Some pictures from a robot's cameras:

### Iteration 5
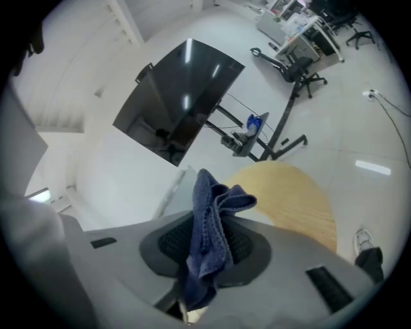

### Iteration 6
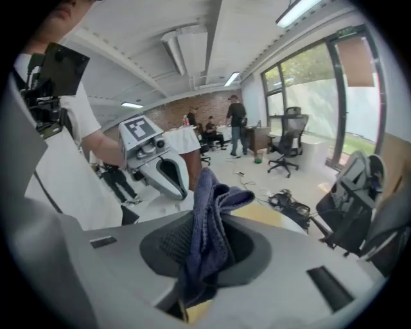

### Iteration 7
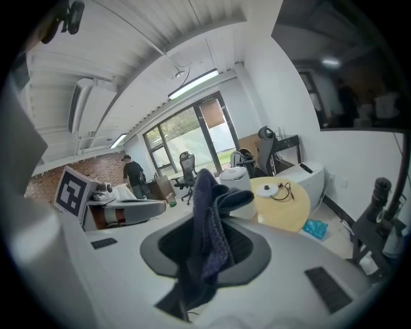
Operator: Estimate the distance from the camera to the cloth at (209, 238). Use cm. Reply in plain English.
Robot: It's roughly 7.8 cm from the lens.
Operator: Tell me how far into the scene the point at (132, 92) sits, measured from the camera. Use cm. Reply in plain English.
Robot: 161.3 cm or so.
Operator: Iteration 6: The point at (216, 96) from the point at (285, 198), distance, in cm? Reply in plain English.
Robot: Just about 448.6 cm.
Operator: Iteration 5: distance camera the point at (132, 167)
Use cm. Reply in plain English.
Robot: It's 111.5 cm away.
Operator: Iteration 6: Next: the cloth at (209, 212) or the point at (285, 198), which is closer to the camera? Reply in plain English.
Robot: That would be the cloth at (209, 212).
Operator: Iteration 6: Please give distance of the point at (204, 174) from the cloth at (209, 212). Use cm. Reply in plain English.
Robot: Roughly 4.5 cm.
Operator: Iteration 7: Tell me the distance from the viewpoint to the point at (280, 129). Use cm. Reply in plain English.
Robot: Around 149.8 cm.
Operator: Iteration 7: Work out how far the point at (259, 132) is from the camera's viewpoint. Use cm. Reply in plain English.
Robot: It's 131.7 cm away.
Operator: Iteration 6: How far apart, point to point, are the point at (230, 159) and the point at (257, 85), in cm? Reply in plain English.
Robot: Straight line: 290.3 cm.
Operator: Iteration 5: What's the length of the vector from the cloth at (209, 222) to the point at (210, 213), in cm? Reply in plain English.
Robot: They're about 0.9 cm apart.
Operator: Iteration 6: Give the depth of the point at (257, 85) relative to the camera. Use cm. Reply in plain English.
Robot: 265.7 cm from the camera.
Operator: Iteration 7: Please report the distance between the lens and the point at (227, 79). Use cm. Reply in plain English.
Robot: Looks like 220.2 cm.
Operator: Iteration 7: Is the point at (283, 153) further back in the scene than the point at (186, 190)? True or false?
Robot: False.
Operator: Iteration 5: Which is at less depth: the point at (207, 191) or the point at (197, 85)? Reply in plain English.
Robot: The point at (207, 191) is in front.
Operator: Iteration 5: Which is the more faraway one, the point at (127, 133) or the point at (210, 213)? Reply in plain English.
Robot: The point at (127, 133), by depth.
